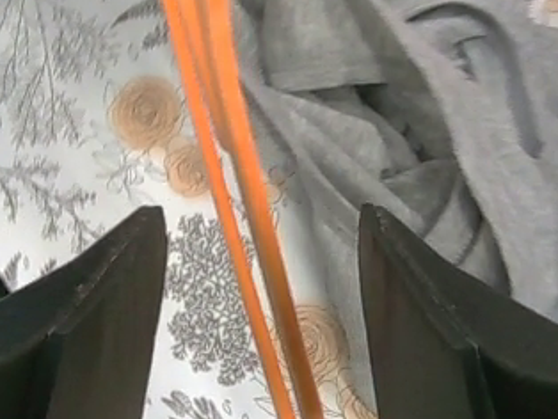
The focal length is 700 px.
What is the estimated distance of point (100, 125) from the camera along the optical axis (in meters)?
0.375

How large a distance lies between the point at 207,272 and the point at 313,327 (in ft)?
0.198

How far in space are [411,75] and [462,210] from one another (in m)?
0.064

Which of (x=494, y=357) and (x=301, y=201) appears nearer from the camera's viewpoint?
(x=494, y=357)

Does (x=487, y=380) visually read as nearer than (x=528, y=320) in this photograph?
Yes

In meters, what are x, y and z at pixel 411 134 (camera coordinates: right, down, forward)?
(0.059, -0.034, 0.309)

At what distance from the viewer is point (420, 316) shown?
0.092 meters

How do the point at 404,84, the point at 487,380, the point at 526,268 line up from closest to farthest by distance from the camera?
the point at 487,380 → the point at 526,268 → the point at 404,84

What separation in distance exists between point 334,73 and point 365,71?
13 millimetres

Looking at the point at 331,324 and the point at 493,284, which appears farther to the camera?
the point at 331,324

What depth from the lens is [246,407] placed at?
0.353 m

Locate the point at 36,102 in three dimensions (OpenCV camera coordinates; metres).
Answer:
(-0.134, -0.060, 0.380)

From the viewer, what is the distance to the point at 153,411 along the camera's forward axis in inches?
14.07

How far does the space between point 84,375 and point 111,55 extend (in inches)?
12.52

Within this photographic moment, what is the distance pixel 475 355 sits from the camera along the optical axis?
74 mm

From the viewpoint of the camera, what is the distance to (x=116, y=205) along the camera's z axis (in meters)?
0.370

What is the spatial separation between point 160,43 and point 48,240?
0.122 meters

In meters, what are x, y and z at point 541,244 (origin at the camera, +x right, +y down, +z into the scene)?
(0.097, 0.012, 0.262)

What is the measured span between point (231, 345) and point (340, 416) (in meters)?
0.062

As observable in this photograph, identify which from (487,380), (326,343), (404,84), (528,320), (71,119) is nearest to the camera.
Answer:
(487,380)

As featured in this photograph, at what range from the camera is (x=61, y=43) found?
382 millimetres

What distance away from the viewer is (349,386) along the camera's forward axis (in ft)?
1.141

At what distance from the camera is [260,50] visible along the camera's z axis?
31.0cm
